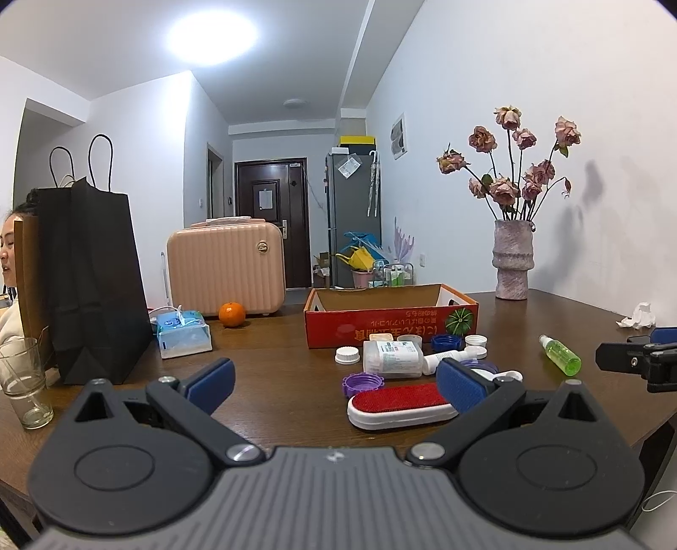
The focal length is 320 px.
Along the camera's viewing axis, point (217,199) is 399.8 centimeters out.
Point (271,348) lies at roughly 56.4 centimeters from the camera.
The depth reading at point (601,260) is 65.2 centimeters.
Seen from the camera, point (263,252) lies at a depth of 74.4 centimeters.
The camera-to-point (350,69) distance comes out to 268.0 centimeters.
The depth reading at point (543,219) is 91.0 centimeters.
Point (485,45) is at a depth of 98.4 centimeters.
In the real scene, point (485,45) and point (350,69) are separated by 209.5 centimeters, point to point.
